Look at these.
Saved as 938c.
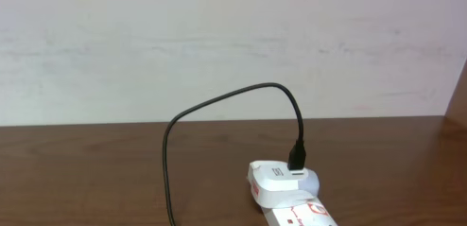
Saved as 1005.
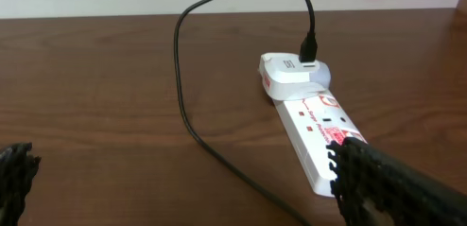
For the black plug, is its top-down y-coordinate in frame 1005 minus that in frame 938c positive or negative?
Negative
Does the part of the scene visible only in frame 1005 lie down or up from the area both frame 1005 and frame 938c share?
Down
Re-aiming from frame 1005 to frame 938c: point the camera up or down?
Up
